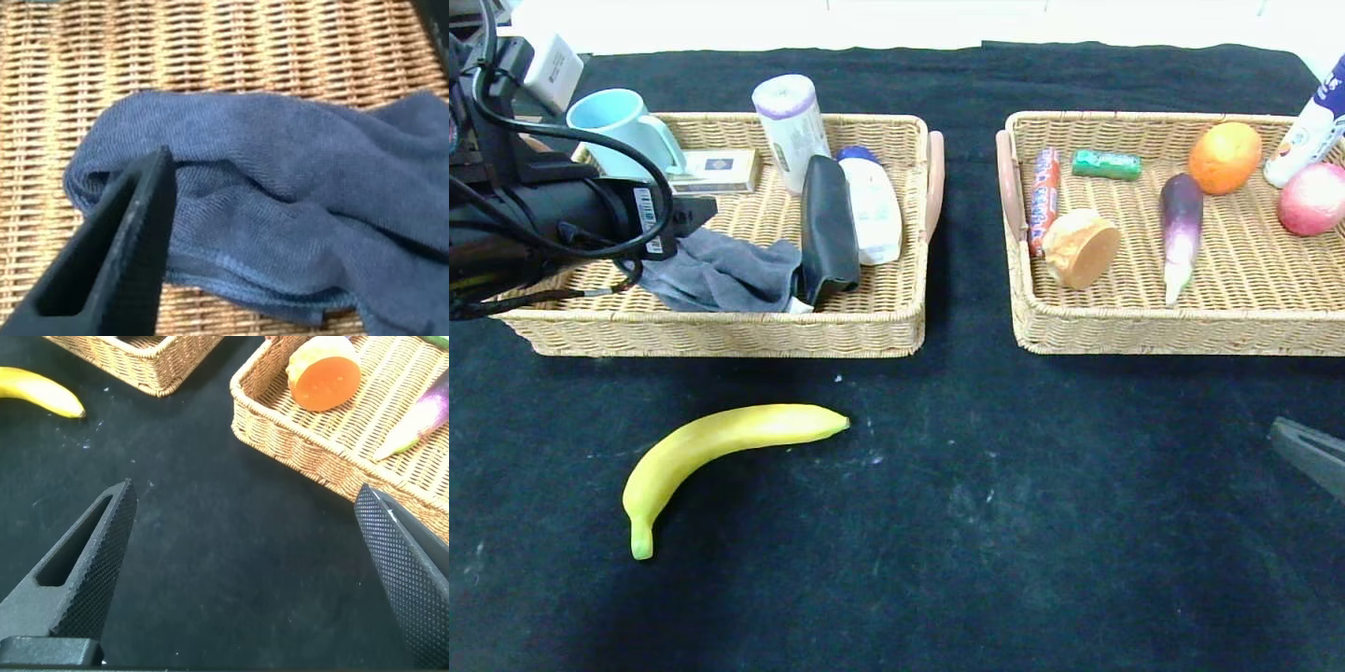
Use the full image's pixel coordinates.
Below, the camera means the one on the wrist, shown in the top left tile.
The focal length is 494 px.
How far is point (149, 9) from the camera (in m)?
0.272
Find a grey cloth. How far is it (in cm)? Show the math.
Pixel: (297, 211)
Endpoints: (253, 308), (333, 105)
Apparent size = √((333 − 253)² + (308 − 105)²) = 218 px
True size ≈ 10.2 cm
Depth = focal length × true size ÷ apparent size = 494 × 10.2 ÷ 218 = 23.1 cm
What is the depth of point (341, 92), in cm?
26.1
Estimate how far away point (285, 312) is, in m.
0.227
